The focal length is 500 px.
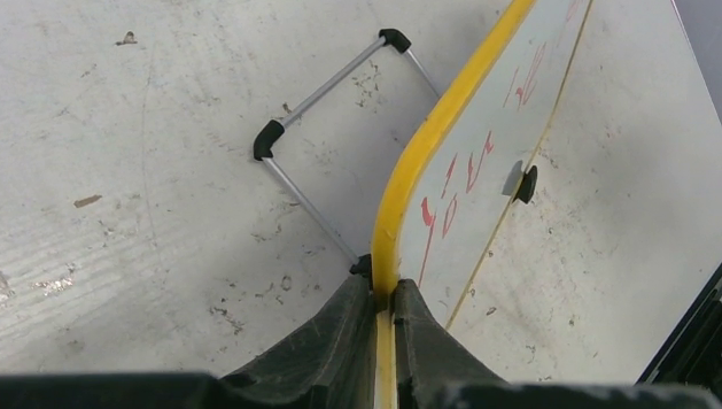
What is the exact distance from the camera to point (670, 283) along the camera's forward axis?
1.672 ft

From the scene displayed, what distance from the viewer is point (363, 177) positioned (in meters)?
0.343

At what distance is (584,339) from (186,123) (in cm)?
36.5

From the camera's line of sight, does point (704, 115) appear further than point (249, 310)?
Yes

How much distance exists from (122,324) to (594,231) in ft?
1.309

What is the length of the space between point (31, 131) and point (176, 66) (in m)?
0.081

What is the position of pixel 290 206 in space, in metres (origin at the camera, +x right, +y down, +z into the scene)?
(-0.043, 0.001, 0.312)

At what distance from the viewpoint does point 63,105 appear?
263 mm

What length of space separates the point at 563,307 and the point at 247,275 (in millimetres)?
277

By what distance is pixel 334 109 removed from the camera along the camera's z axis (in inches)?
13.45

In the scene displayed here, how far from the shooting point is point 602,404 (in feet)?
0.101

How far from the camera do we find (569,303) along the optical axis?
422mm

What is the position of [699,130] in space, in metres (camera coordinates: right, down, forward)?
(0.436, -0.096, 0.608)

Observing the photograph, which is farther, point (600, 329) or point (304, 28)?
point (600, 329)

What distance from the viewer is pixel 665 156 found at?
0.552 meters

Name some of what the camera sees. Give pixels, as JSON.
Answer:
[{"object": "wire stand", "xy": [330, 99]}]

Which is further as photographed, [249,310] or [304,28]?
[304,28]

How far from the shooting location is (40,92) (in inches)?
10.20
